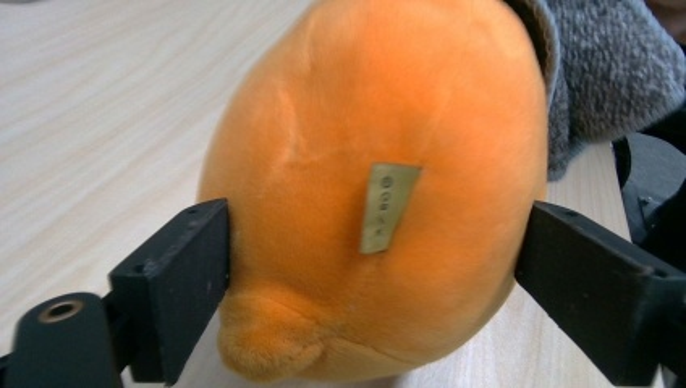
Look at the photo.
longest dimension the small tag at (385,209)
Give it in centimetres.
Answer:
~2.0cm
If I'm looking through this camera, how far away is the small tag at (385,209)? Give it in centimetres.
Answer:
~7.5cm
